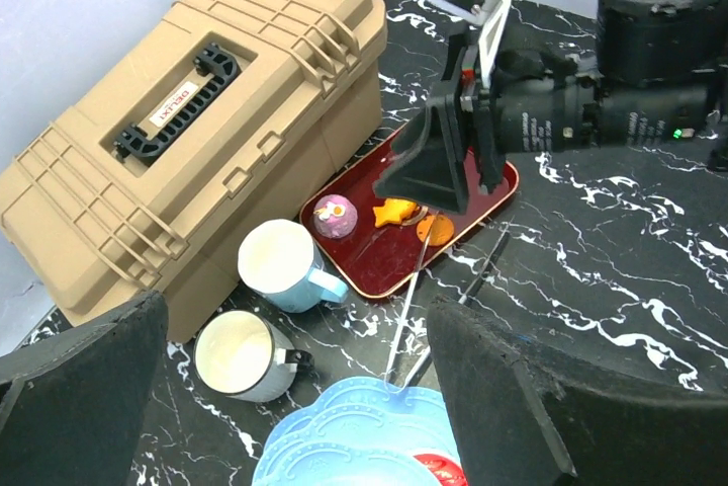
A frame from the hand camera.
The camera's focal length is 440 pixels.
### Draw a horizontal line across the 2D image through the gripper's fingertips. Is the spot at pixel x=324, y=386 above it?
No.

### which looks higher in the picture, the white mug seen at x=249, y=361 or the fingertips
The fingertips are higher in the picture.

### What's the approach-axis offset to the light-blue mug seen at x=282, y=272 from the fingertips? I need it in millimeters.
183 mm forward.

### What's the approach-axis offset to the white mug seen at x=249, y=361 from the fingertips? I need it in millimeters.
108 mm forward.

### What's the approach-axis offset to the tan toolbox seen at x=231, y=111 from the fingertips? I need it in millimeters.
275 mm forward.

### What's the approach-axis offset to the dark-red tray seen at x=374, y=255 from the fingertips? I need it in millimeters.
255 mm forward.

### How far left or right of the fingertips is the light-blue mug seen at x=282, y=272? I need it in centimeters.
Best guess: 1.8 cm to the left.

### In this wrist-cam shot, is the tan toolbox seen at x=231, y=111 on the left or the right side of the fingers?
Going by the photo, left.

